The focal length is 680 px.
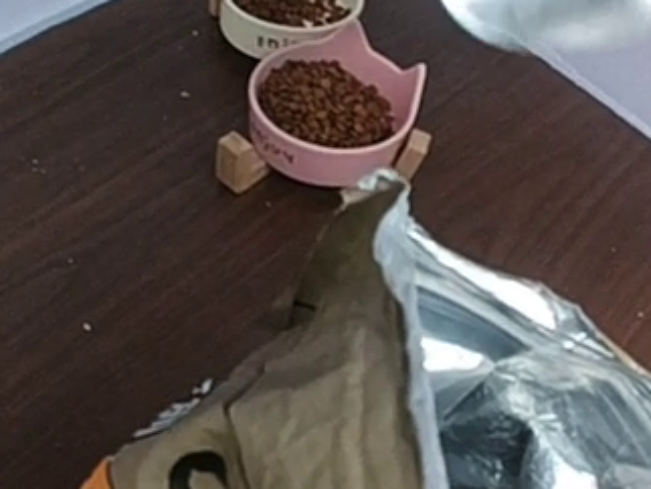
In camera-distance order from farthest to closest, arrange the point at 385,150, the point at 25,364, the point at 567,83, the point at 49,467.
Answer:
the point at 567,83 > the point at 385,150 > the point at 25,364 > the point at 49,467

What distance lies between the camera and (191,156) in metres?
0.520

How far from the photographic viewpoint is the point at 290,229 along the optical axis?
19.38 inches

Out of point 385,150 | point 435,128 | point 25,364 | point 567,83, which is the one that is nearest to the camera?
point 25,364

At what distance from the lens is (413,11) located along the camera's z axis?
2.246 ft

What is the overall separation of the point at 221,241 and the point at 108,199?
0.093 metres

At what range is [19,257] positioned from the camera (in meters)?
0.446

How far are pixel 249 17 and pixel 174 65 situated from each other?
0.082 meters

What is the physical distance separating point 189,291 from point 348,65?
22.9 cm

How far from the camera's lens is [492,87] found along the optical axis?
62.6 cm

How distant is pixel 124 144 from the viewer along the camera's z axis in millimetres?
519

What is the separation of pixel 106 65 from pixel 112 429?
12.94 inches

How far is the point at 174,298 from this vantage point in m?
0.445

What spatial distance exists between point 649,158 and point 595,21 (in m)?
0.522

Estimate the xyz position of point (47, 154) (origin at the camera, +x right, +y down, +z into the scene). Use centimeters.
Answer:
(-21.9, -7.1, 50.3)

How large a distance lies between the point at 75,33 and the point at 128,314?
30.7 centimetres

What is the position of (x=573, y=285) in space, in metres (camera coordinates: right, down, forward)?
(0.190, 0.031, 0.497)

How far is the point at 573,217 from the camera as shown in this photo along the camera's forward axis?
54.0 centimetres

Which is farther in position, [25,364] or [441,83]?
[441,83]

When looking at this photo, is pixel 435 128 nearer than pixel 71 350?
No

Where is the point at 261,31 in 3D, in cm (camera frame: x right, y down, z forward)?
(-5.7, -17.7, 55.1)

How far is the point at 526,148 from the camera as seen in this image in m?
0.582

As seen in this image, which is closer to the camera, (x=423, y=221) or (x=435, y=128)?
(x=423, y=221)
